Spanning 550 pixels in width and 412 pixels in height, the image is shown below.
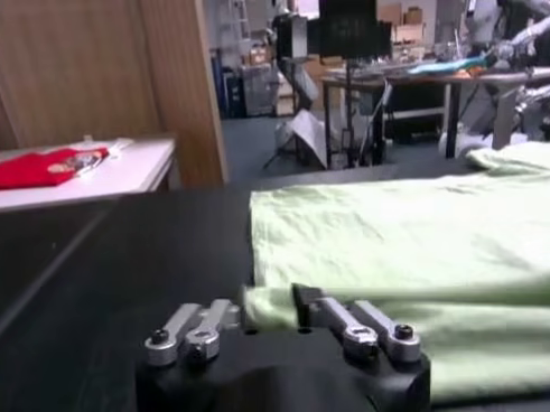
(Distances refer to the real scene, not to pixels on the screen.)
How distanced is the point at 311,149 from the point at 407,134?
54.55 inches

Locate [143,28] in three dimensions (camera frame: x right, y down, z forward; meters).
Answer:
(-0.443, -0.597, 1.212)

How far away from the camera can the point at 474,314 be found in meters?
0.235

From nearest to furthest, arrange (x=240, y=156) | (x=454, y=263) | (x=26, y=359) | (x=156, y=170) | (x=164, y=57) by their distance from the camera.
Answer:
1. (x=26, y=359)
2. (x=454, y=263)
3. (x=156, y=170)
4. (x=164, y=57)
5. (x=240, y=156)

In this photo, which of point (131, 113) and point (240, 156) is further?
point (240, 156)

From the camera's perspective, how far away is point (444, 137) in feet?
9.701

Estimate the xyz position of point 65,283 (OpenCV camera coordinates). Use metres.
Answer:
(-0.203, 0.075, 0.343)

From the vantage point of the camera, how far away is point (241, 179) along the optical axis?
3.163 m

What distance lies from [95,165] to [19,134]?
0.638m

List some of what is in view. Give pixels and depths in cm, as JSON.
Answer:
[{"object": "shirt", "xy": [435, 247], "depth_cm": 34.3}]

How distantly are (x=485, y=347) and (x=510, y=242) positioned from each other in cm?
15.2

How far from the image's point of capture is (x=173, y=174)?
111.3 centimetres

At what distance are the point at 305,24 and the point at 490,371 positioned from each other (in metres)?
2.924

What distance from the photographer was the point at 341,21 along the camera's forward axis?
2.049 metres

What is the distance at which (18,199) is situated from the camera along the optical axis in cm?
60.4

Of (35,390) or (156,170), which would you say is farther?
(156,170)

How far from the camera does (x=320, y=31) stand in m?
2.111

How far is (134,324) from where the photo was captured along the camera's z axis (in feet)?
0.920
